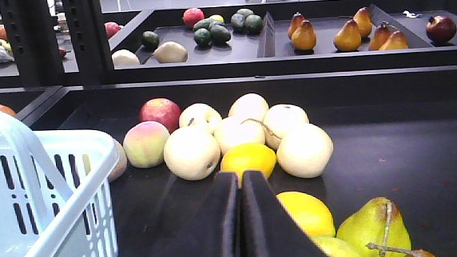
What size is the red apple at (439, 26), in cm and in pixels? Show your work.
Physical span ≈ 8.3 cm
Edge pixels: (430, 17), (451, 38)
Span in pixels = √((451 - 430)² + (38 - 17)²) = 30 px
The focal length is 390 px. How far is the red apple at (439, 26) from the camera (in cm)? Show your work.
Distance = focal length × physical span / span in pixels = 390 × 8.3 / 30 = 107.9 cm
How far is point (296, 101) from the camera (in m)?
0.82
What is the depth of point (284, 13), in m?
1.54
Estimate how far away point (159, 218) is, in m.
0.54
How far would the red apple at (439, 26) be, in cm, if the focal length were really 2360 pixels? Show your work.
Distance = focal length × physical span / span in pixels = 2360 × 8.3 / 30 = 652.9 cm
